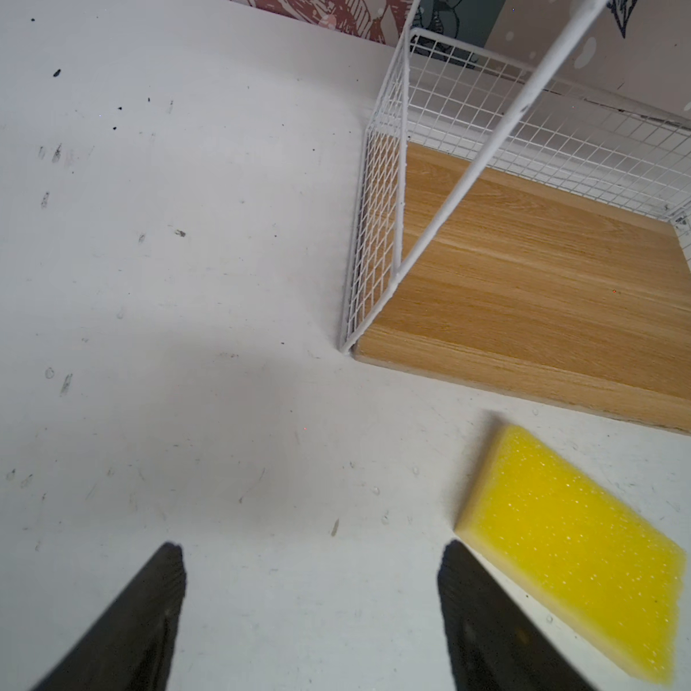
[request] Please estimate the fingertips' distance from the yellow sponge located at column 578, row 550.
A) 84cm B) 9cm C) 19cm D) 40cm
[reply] C) 19cm
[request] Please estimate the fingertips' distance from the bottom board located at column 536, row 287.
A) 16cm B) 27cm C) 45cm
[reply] B) 27cm
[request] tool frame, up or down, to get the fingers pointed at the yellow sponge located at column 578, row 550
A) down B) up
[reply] A) down
